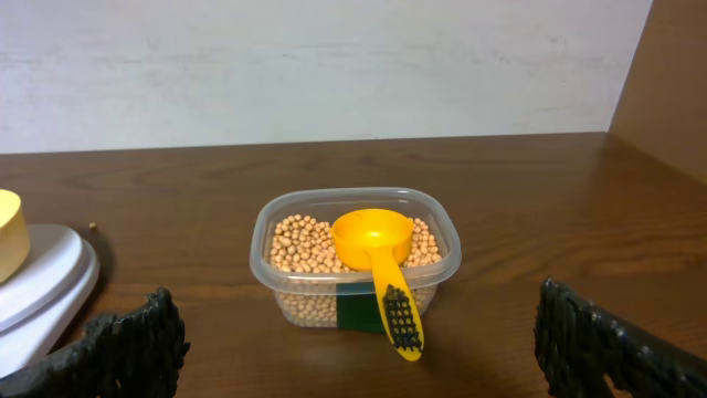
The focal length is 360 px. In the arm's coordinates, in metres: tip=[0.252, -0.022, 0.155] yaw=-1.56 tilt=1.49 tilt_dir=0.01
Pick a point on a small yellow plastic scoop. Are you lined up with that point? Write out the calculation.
Small yellow plastic scoop: at (371, 231)
Spot straight below the gripper: below the image
Gap right in the image ~ 0.016 m
Gap up in the image ~ 0.189 m
Image right, in the arm's axes = (cos(yaw), sin(yaw)) = (cos(-1.56), sin(-1.56)) = (0.011, -1.000)
Image up, in the arm's axes = (-sin(yaw), cos(yaw)) = (1.000, 0.011)
Move = gap right * image right + gap up * image up = 0.016 * (0.011, -1.000) + 0.189 * (1.000, 0.011) = (0.189, -0.014) m
Goal = tip + move = (0.252, -0.022) + (0.189, -0.014) = (0.441, -0.036) m
Length of the move = sqrt(0.189**2 + (-0.014)**2) = 0.190 m
Lined up (within 0.02 m)? 0.190 >= 0.02, so no
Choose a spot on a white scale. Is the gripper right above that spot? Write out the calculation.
White scale: at (48, 287)
Spot straight below the gripper: below the image
Gap right in the image ~ -0.241 m
Gap up in the image ~ 0.143 m
Image right, in the arm's axes = (cos(yaw), sin(yaw)) = (cos(-1.56), sin(-1.56)) = (0.011, -1.000)
Image up, in the arm's axes = (-sin(yaw), cos(yaw)) = (1.000, 0.011)
Move = gap right * image right + gap up * image up = -0.241 * (0.011, -1.000) + 0.143 * (1.000, 0.011) = (0.140, 0.243) m
Goal = tip + move = (0.252, -0.022) + (0.140, 0.243) = (0.392, 0.221) m
Length of the move = sqrt(0.140**2 + 0.243**2) = 0.280 m
Lined up (within 0.02 m)? 0.280 >= 0.02, so no
